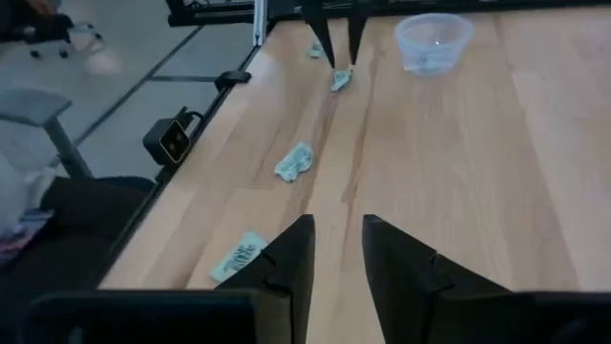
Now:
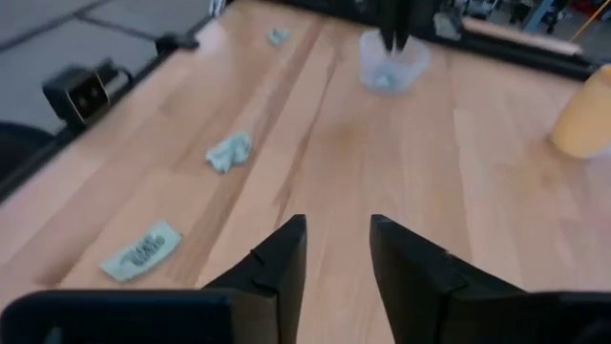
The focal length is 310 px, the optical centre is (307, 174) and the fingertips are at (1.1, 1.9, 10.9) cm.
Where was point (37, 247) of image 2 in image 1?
[163, 266]
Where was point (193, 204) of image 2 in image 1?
[272, 212]
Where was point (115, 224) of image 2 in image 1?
[214, 239]
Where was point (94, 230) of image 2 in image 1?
[201, 246]
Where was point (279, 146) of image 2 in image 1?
[338, 149]
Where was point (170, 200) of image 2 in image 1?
[253, 212]
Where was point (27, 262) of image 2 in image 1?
[158, 277]
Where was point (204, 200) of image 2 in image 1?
[281, 208]
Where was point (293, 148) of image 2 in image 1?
[351, 148]
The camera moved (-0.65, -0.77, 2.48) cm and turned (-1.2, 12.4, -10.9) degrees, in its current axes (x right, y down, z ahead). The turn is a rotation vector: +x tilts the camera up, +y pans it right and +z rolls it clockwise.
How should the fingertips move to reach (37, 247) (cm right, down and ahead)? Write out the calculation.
Same point in image 1: (163, 266)
Lens distortion: small, but the point shifts too little to triangulate reliably
Depth ≈ 24.2 cm
Right of the camera ≈ -21.4 cm
Down from the camera ≈ 5.8 cm
From the fingertips = (right, down, depth) − fingertips = (-21.4, 5.8, 24.2) − (1.1, 1.9, 10.9) = (-22.5, 3.9, 13.3) cm
Is that point where the fingertips would close? no
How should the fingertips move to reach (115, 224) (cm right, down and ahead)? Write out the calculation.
Same point in image 1: (214, 239)
Lens distortion: small
With the camera's turn undone = (214, 239) rotated by (1.2, -12.4, 10.9) degrees = (124, 211)
Disparity in y = 211 − 224 = -13 px
Pixels from centre = 211 − 174 = 37 px
Depth = (focal length × move down − pixels from centre × move ahead) ÷ disparity = (310 × (-0.77) − 37 × 2.48) ÷ (-13) = (-238.7 − 91.76) ÷ (-13) = -330.46 ÷ (-13) = 25.4 cm
Right of the camera ≈ -15.9 cm
Down from the camera ≈ 4.1 cm
From the fingertips = (right, down, depth) − fingertips = (-15.9, 4.1, 25.4) − (1.1, 1.9, 10.9) = (-17.0, 2.2, 14.5) cm
Is that point where the fingertips would close? no
